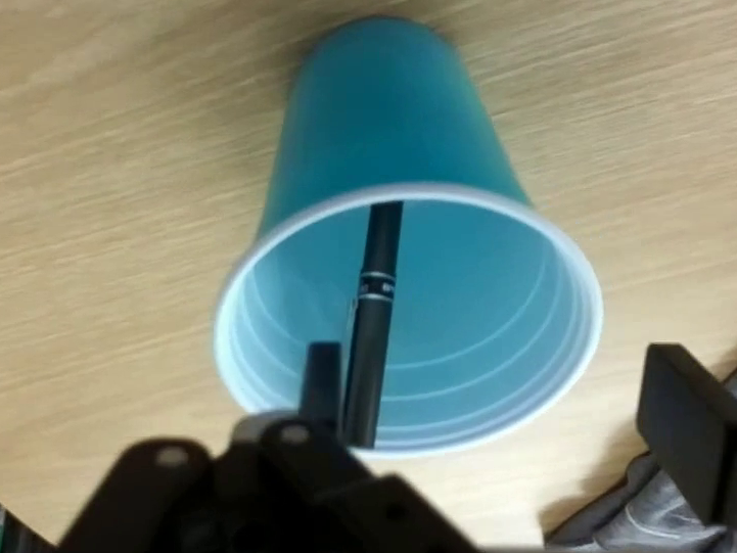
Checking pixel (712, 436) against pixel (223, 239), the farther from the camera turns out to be pixel (223, 239).
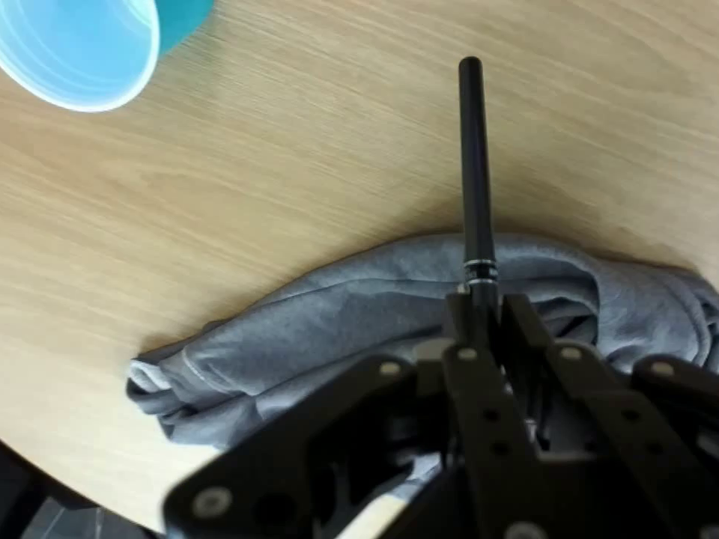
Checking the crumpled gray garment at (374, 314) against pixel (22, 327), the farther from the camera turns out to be pixel (22, 327).
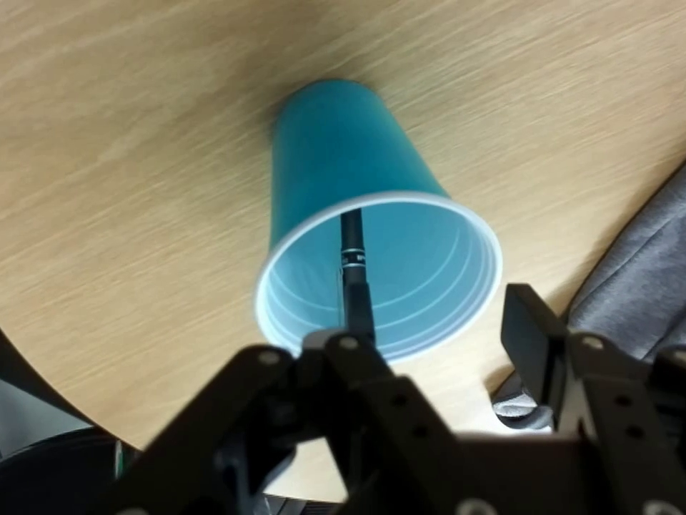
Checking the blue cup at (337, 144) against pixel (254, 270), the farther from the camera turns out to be pixel (254, 270).
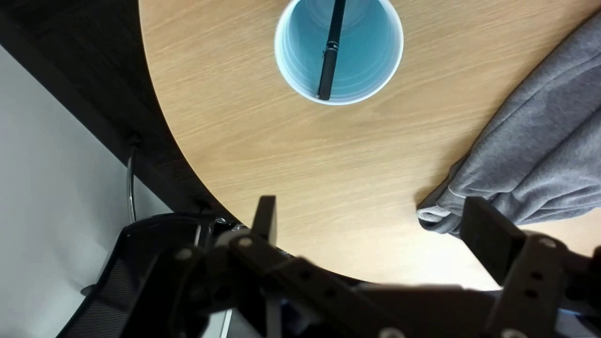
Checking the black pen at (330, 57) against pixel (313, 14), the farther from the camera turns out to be pixel (313, 14).
